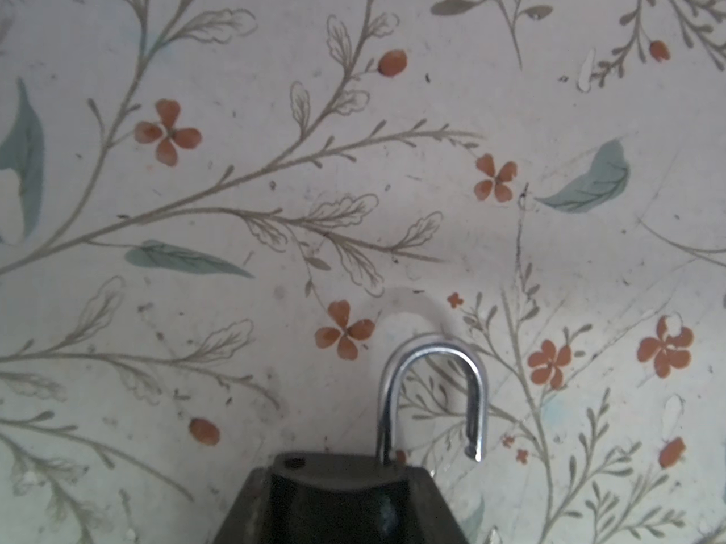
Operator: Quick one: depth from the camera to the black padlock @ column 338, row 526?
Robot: Around 81 mm.
